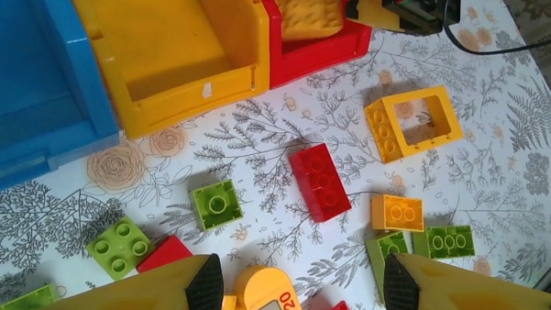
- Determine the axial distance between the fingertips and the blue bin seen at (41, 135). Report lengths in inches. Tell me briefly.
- 4.5 inches forward.
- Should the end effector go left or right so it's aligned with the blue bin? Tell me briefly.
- Left!
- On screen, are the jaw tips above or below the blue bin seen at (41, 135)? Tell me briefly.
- In the 2D image, the jaw tips are below the blue bin seen at (41, 135).
